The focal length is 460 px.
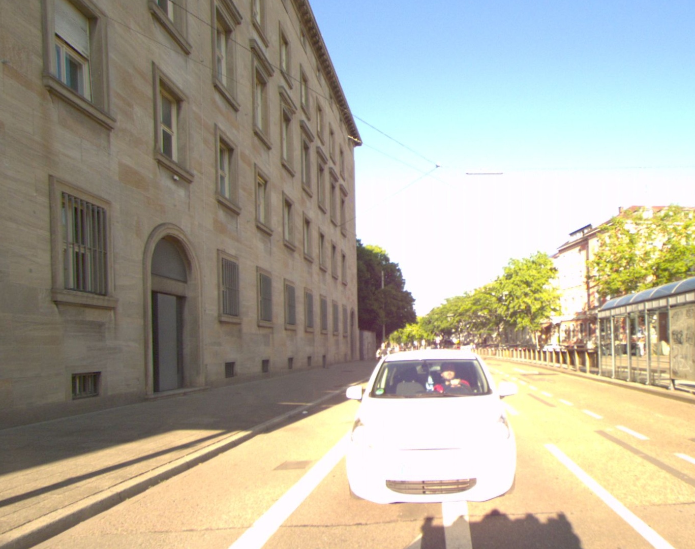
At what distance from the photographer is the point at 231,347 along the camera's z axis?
1740cm

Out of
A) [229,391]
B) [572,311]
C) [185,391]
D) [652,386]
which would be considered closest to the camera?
[652,386]

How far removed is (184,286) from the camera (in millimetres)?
15340

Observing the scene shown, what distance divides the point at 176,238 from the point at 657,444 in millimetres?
13105

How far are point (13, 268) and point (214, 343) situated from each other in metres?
7.17

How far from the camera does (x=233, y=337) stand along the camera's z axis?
17557 millimetres

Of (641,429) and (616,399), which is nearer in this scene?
(641,429)

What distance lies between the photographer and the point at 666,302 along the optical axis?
10971mm

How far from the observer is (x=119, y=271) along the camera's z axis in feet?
40.1

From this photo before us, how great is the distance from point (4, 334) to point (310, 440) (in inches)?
215

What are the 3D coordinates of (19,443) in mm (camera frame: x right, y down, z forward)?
(-5184, 2803, 8346)

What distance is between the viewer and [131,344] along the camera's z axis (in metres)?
12.3

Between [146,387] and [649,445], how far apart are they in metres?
11.5

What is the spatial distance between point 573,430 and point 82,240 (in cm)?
1116

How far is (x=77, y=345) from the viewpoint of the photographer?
35.0 ft

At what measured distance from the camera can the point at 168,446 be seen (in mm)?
7950

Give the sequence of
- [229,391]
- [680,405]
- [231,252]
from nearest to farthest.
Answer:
[680,405]
[229,391]
[231,252]

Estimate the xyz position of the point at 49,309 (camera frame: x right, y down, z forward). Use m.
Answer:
(-5.50, 0.78, 10.12)

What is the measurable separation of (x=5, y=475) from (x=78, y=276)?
19.5 ft

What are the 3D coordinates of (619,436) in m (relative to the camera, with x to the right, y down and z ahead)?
(4.58, 2.68, 6.79)

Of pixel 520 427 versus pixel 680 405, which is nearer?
pixel 520 427

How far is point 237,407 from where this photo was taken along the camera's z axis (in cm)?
1233

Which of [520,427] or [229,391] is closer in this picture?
[520,427]
